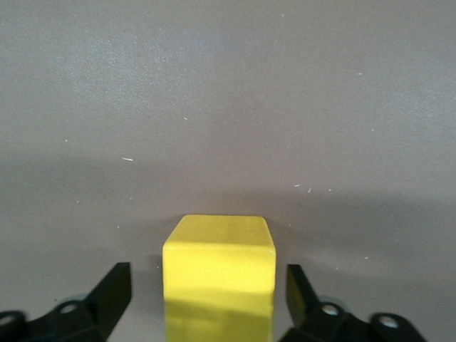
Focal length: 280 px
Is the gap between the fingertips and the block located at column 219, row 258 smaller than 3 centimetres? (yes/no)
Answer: no
